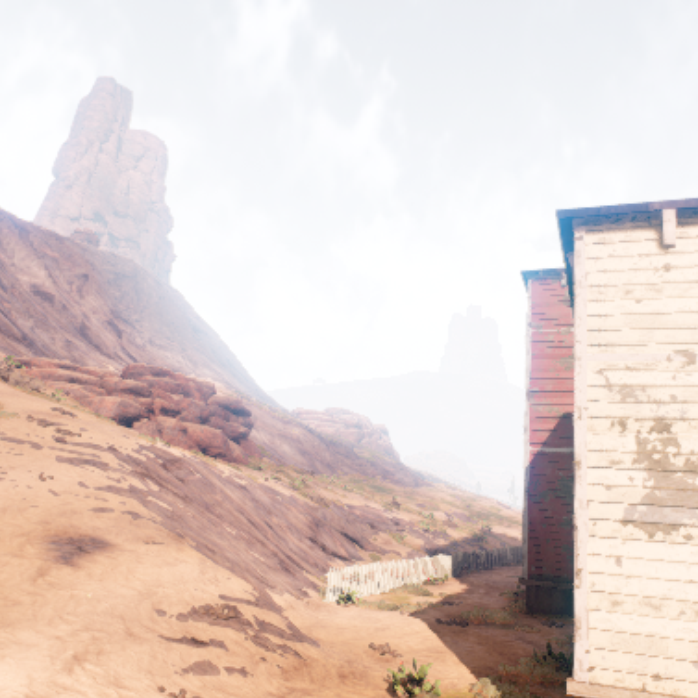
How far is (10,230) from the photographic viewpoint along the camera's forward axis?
54750 mm

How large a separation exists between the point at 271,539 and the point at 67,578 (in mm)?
10952

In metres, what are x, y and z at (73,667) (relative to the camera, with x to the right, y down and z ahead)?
(-3.33, 3.92, 7.63)

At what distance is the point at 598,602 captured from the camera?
6.95 m

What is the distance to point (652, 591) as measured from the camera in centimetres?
674

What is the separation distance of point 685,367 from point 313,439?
52687 millimetres

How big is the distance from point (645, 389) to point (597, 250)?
6.84 feet

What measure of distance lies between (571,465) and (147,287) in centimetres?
6595

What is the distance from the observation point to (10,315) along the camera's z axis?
127 feet

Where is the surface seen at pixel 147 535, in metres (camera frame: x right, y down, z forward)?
(-4.20, 3.99, 13.06)

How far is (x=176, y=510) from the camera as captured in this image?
54.8 ft

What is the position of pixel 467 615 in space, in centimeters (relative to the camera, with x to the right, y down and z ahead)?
(342, 756, 1644)

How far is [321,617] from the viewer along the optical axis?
15.4 m

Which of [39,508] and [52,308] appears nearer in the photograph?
[39,508]

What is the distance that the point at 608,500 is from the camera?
23.6ft

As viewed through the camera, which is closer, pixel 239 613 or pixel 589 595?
pixel 589 595

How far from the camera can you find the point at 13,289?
4445cm

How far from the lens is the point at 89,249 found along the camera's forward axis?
67789 millimetres

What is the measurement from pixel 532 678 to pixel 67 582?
815 cm

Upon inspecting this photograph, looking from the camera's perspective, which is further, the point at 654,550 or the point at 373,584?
the point at 373,584

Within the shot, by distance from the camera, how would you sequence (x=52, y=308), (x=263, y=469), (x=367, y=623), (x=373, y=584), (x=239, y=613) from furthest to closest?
(x=52, y=308) > (x=263, y=469) > (x=373, y=584) > (x=367, y=623) > (x=239, y=613)

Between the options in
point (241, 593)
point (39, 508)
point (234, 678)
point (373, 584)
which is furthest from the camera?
point (373, 584)

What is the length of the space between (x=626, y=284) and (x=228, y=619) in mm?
8429
